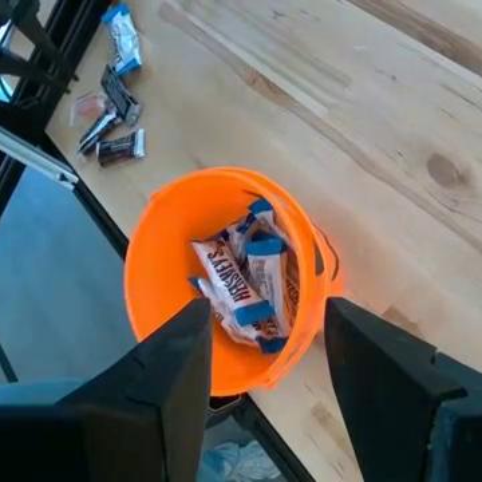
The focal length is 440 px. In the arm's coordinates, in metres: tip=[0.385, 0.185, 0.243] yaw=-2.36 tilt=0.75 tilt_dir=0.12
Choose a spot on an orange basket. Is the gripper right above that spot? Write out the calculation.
Orange basket: pixel (205, 200)
Where the gripper would land: (458, 288)
Gap right in the image ≈ -0.157 m
Gap up in the image ≈ 0.067 m
Image right, in the arm's axes = (cos(yaw), sin(yaw)) = (cos(-2.36), sin(-2.36)) = (-0.710, -0.704)
Image up, in the arm's axes = (-sin(yaw), cos(yaw)) = (0.704, -0.710)
Move = gap right · image right + gap up · image up = -0.157 · (-0.710, -0.704) + 0.067 · (0.704, -0.710) = (0.159, 0.063) m
New position = tip + move = (0.385, 0.185) + (0.159, 0.063) = (0.544, 0.248) m
Length of the move = √(0.159² + 0.063²) = 0.171 m
Lined up (within 0.02 m)? 0.171 ≥ 0.02, so no
